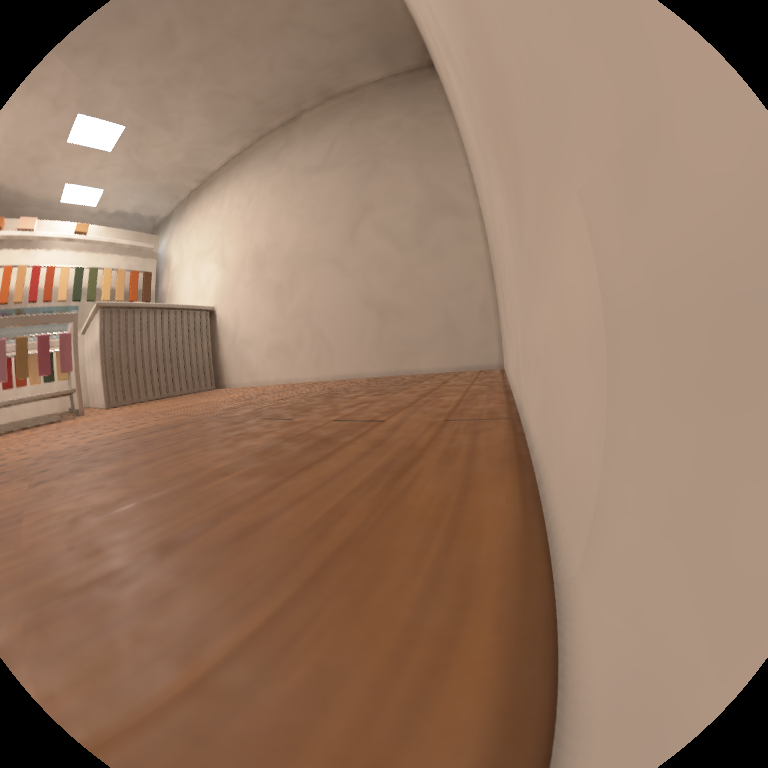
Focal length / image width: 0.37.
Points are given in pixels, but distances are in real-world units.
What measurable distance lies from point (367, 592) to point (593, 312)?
0.638ft

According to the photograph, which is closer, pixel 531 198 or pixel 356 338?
pixel 531 198

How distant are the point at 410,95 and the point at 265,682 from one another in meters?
3.342

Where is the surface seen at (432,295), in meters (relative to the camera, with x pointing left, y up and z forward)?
(-0.347, 0.633, 1.947)

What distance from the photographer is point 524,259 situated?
0.248m

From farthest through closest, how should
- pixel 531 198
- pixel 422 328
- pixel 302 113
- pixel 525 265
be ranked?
1. pixel 302 113
2. pixel 422 328
3. pixel 525 265
4. pixel 531 198

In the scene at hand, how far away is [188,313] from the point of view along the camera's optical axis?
2.597 metres

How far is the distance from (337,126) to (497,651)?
341.1cm

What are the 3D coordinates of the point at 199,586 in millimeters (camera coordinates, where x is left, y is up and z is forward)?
(133, -146, 137)

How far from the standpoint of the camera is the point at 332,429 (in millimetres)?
612

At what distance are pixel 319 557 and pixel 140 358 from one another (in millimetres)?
3041

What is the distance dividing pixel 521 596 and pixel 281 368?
267.8cm

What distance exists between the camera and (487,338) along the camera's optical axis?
72.39 inches

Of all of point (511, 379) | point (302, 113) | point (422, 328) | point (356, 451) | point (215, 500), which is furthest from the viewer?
point (302, 113)

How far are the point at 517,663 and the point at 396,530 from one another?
152mm

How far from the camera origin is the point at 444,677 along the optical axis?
0.258 feet

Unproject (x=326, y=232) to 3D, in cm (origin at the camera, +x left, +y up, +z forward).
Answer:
(50.4, 132.7, 221.3)

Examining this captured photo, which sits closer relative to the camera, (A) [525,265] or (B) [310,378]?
(A) [525,265]

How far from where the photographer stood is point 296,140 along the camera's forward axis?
2.226 metres

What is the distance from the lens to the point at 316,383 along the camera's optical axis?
7.111ft

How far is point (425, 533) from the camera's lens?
210mm

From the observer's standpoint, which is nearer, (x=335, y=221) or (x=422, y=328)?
(x=422, y=328)

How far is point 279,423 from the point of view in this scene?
0.723 metres
